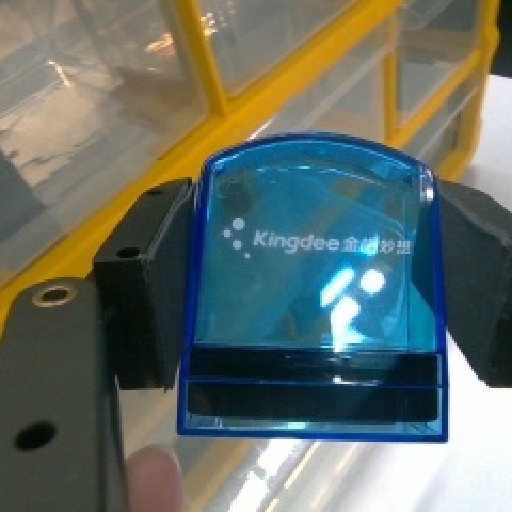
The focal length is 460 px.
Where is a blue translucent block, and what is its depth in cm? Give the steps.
Location: (314, 355)
Opposite edges: (312, 438), (319, 135)
Size in the image = √((319 − 312)² + (438 − 135)²) = 303 px
True size ≈ 6.5 cm
Distance = focal length × true size ÷ size in the image = 460 × 6.5 ÷ 303 = 9.9 cm
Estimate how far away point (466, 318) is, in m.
0.09
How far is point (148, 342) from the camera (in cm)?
8.3
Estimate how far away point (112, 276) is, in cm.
7.9
